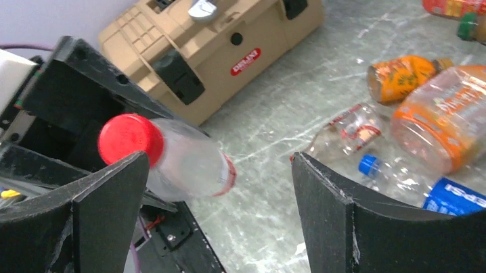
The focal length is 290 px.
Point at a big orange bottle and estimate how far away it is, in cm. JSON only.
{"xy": [452, 119], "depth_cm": 37.4}
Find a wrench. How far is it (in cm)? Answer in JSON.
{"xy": [203, 8], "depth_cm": 46.4}
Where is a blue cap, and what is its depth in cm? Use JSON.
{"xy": [368, 159], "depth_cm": 42.5}
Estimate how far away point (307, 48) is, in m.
0.644
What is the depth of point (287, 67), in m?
0.637
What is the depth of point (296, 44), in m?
0.659
